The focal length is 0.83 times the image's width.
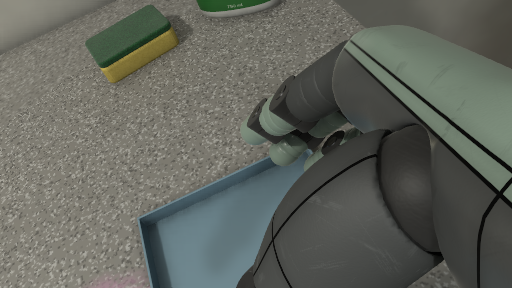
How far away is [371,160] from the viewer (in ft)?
0.303

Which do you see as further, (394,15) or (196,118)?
(394,15)

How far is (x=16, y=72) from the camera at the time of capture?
572mm

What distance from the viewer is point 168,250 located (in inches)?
13.15

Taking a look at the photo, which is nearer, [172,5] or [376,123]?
[376,123]

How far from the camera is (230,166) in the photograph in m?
0.373

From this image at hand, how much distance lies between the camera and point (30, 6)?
592mm

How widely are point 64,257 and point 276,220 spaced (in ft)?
1.015

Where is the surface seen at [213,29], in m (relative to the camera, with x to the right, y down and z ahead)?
(-0.051, -0.137, 0.513)

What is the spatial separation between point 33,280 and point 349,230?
0.343 m

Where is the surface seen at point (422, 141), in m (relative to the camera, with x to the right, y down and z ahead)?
(0.035, -0.001, 0.090)

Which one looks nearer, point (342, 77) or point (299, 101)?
point (342, 77)

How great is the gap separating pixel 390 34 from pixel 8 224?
1.310ft

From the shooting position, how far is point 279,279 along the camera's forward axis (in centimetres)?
10.6

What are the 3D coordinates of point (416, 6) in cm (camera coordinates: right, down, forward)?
(32.4, -27.8, 86.4)

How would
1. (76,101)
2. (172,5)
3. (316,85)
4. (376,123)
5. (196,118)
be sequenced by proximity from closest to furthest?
(376,123), (316,85), (196,118), (76,101), (172,5)

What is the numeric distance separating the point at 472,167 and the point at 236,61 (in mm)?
404

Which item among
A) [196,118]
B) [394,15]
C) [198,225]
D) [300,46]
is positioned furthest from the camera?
[394,15]

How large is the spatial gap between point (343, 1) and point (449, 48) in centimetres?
72.9

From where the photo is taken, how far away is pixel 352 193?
0.092 meters

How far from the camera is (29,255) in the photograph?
1.214ft

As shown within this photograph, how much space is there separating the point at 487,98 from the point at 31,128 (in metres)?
0.502

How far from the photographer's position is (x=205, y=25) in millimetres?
523
